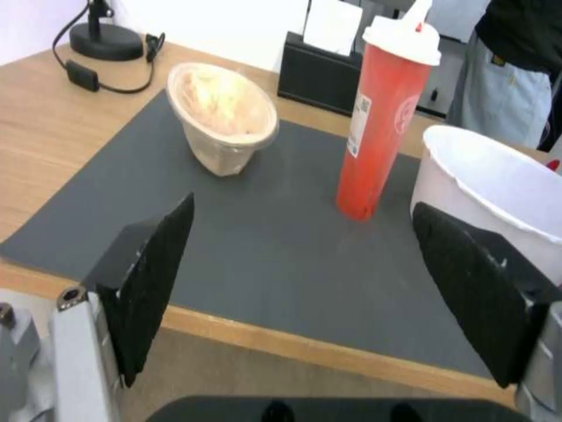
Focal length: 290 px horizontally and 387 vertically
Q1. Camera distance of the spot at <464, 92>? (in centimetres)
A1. approximately 121.5 cm

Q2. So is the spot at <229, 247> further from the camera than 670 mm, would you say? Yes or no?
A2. no

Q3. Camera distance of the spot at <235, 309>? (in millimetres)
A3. approximately 265 mm

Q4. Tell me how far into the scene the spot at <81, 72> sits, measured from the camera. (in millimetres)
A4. approximately 478 mm

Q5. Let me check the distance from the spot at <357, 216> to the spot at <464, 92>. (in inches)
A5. approximately 44.6 in

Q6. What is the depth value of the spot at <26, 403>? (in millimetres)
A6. approximately 71 mm

